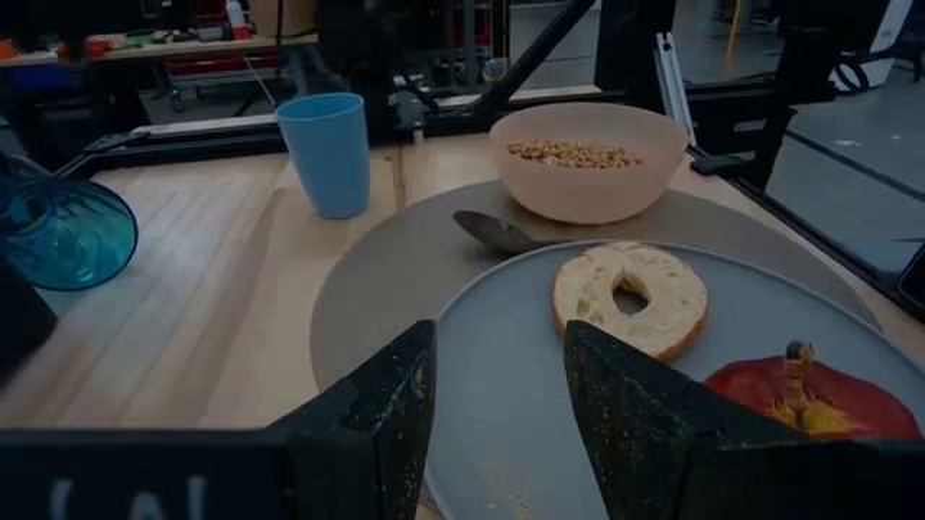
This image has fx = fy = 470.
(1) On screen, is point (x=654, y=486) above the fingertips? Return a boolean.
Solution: False.
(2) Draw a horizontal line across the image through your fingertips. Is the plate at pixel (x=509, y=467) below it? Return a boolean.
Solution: True.
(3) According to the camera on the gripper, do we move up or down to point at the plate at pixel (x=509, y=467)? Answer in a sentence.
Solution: Judging by the wrist camera, the tool tip reaches alignment with the plate at pixel (x=509, y=467) by moving down.
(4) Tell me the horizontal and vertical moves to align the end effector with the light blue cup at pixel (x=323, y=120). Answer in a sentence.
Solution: The sideways and vertical offset from the gripper's axis to the light blue cup at pixel (x=323, y=120) is 0.130 metres to the left and 0.035 metres up.
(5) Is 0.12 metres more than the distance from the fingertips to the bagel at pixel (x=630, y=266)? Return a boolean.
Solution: false
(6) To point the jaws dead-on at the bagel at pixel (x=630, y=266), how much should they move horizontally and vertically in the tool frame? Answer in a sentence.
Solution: Aligning the claw with the bagel at pixel (x=630, y=266) in the gripper frame takes 0.103 metres to the right and 0.056 metres down.
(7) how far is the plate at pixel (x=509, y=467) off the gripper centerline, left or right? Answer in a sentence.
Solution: Centering the tool tip on the plate at pixel (x=509, y=467) calls for a sideways translation of 0.011 metres to the right.
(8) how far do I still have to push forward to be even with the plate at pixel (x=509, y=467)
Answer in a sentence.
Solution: Looking down the gripper's axis, the fingertips are behind the plate at pixel (x=509, y=467) by 0.081 metres.
